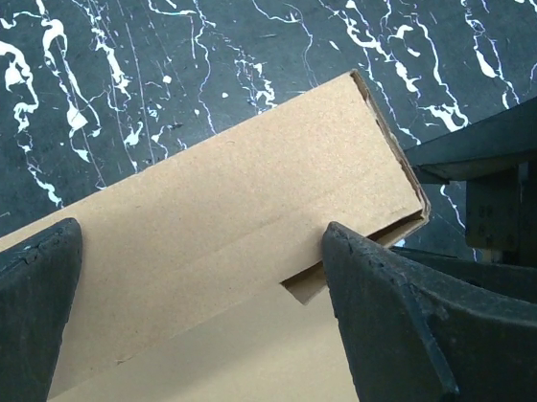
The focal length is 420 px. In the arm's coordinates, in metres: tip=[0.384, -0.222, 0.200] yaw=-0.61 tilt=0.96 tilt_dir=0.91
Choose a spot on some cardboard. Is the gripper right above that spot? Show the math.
Cardboard: pixel (202, 230)
Spot straight below the gripper: (201, 225)
Error right in the image ≈ 0.000 m
Error up in the image ≈ -0.001 m
Image right, in the arm's axes = (cos(yaw), sin(yaw)) = (cos(-0.61), sin(-0.61)) = (0.820, -0.573)
Image up, in the arm's axes = (-sin(yaw), cos(yaw)) = (0.573, 0.820)
Move = error right × image right + error up × image up = 0.000 × (0.820, -0.573) + (-0.001) × (0.573, 0.820) = (-0.001, -0.001) m
New position = tip + move = (0.384, -0.222) + (-0.001, -0.001) = (0.383, -0.223) m
Distance to move = √((-0.001)² + (-0.001)²) = 0.001 m
Lined up (within 0.02 m)? 0.001 < 0.02, so yes
